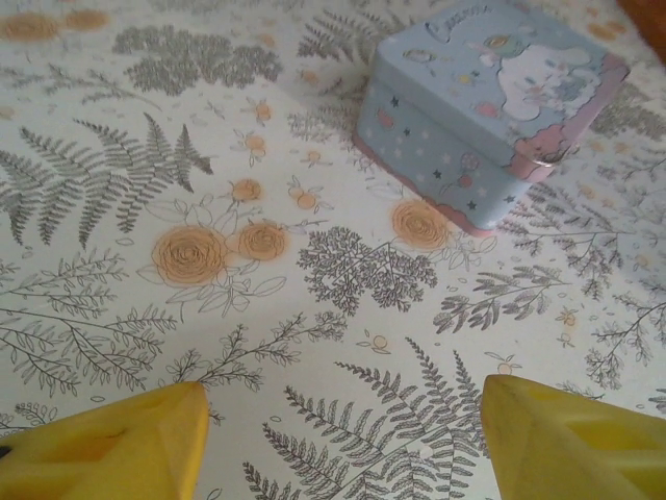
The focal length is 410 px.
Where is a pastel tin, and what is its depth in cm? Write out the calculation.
Pixel: (484, 93)
Edge pixels: (400, 33), (561, 159)
Size in the image = √((561 − 400)² + (159 − 33)²) = 204 px
Real size ≈ 12.6 cm
Distance from the camera = focal length × real size ÷ size in the image = 410 × 12.6 ÷ 204 = 25.3 cm
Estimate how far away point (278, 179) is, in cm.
27.1
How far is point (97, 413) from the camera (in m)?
0.076
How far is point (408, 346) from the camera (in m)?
0.225
